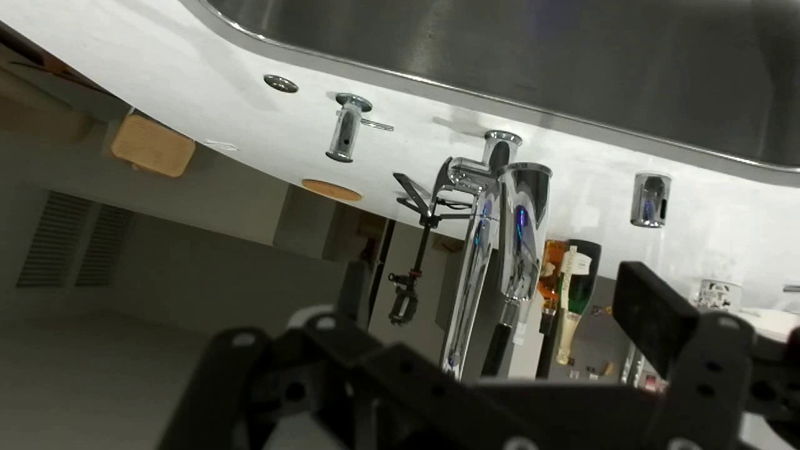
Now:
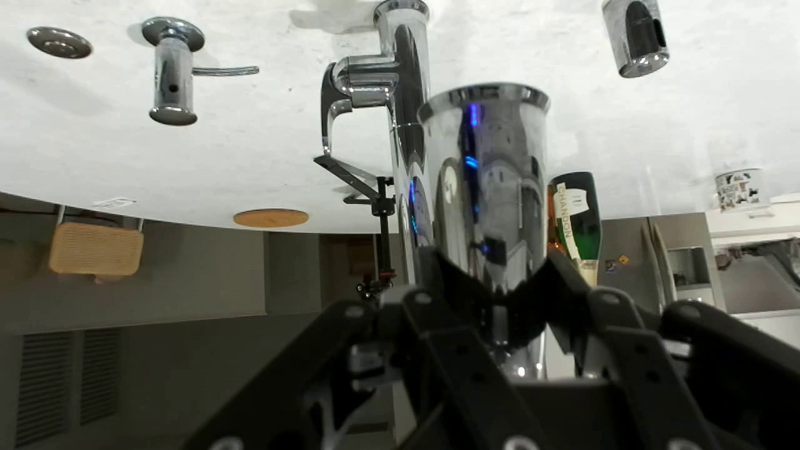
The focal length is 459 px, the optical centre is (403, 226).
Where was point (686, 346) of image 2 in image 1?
on the gripper
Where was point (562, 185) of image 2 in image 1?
[574, 247]
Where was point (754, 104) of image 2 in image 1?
[737, 249]
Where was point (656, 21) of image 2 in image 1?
[664, 200]
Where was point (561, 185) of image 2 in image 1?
[574, 247]
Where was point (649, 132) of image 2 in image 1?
[654, 238]
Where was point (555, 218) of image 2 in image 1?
[560, 271]
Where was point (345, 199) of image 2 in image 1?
[398, 198]
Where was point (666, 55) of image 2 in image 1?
[663, 223]
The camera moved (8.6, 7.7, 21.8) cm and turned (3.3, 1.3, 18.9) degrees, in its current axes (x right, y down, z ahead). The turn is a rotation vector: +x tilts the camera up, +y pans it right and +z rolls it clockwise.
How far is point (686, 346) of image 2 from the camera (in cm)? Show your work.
Match in image 1: it moves with the camera, so can't triangulate
Depth ≈ 11.5 cm
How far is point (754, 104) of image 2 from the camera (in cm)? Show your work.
Match in image 1: (737, 249)
Lens distortion: small
With the camera's turn undone = (737, 249) rotated by (-3.3, -1.3, -18.9) degrees = (715, 169)
Parallax in y = 169 - 104 = 65 px
Pixels from centre = 169 - 226 = -57 px
Depth = (focal length * move down - pixels from centre * move ahead) / parallax = (459 * 7.7 - (-57) * 21.8) / 65 = (3534.3 - (-1242.6)) / 65 = 4776.9 / 65 = 73.5 cm
